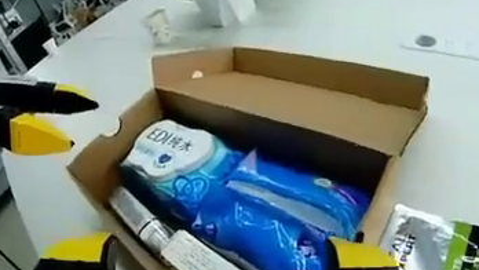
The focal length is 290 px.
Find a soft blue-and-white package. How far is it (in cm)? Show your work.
Location: (183, 164)
Edge pixels: (152, 193), (209, 133)
Size in the image = √((209 - 152)² + (193 - 133)²) = 83 px
Real size ≈ 8.4 cm
Depth = focal length × real size / size in the image = 290 × 8.4 / 83 = 29.3 cm
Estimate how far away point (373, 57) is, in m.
0.403
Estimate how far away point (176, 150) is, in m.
0.290
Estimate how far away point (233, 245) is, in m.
0.212
